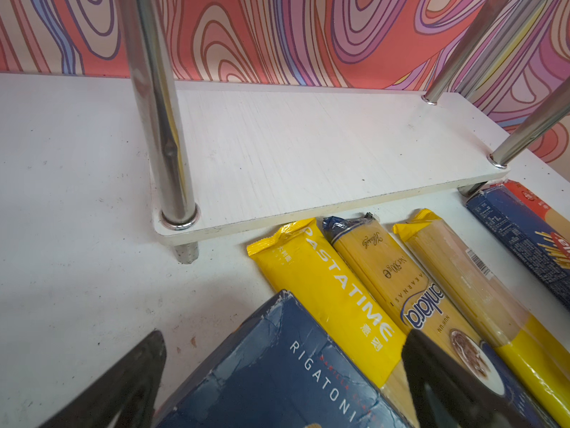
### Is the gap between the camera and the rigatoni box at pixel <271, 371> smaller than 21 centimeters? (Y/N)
Y

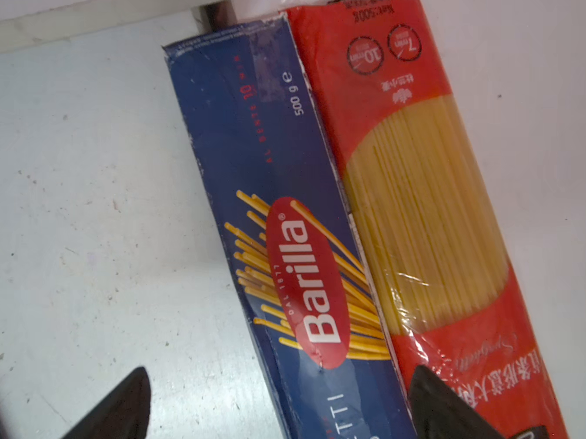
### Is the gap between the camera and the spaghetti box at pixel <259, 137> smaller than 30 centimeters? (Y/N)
Y

